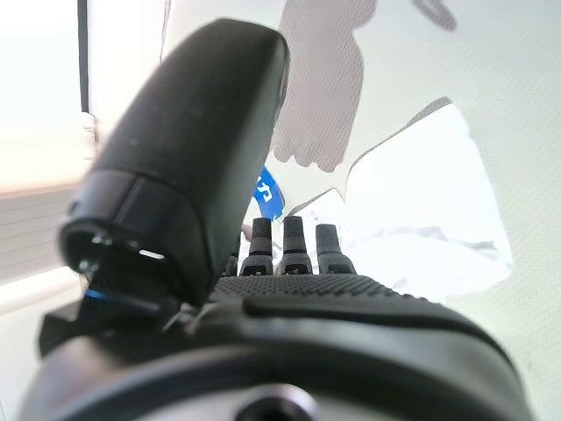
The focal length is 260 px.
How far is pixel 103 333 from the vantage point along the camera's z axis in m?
0.055

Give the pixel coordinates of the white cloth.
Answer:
(429, 202)

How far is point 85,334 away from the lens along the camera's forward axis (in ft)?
0.179
